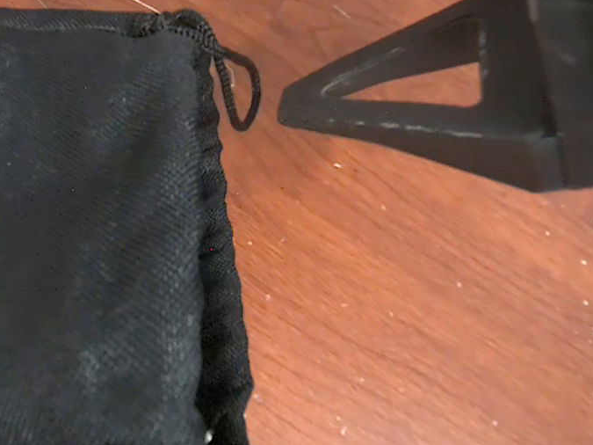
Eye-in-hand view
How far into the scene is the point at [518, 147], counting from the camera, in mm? 157 millimetres
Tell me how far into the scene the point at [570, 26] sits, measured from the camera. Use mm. 127 millimetres
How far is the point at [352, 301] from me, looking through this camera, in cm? 25.3 centimetres
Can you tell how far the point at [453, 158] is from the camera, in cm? 17.0 centimetres
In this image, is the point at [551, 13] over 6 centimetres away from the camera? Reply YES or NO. YES
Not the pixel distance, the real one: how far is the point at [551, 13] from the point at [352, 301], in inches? 5.8 inches
